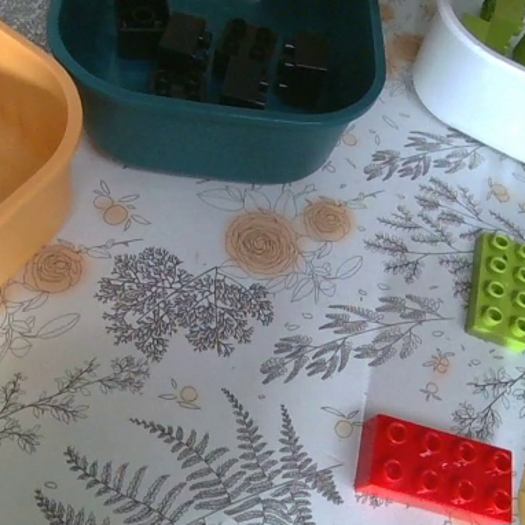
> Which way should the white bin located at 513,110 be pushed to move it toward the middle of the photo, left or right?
left
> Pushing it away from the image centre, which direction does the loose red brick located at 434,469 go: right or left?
right
